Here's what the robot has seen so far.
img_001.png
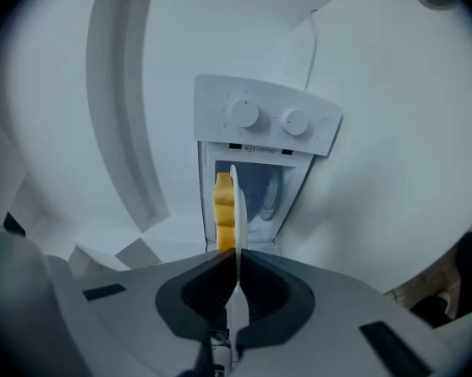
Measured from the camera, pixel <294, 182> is 11.4 inches away.
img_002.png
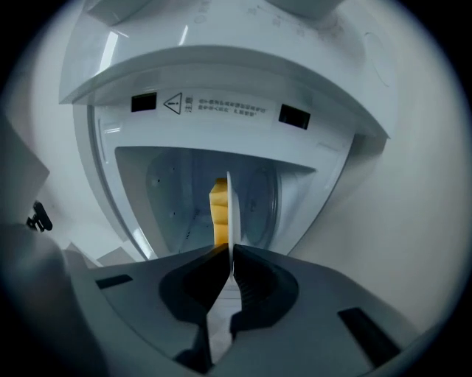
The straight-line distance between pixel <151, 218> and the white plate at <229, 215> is 4.9 inches.
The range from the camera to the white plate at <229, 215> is 4.3 inches.
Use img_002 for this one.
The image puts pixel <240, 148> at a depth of 2.8 inches.
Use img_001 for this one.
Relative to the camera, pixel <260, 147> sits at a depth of 8.9 inches.
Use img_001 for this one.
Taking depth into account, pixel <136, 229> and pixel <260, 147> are 33.9 inches apart.
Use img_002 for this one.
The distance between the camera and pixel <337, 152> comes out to 2.8 inches.
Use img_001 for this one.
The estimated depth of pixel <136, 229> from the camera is 26.3 inches.
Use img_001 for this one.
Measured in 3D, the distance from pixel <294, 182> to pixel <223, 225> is 9.3 inches.
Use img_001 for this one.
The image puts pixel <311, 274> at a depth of 2.4 inches.
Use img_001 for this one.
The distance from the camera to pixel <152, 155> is 22.4 inches.
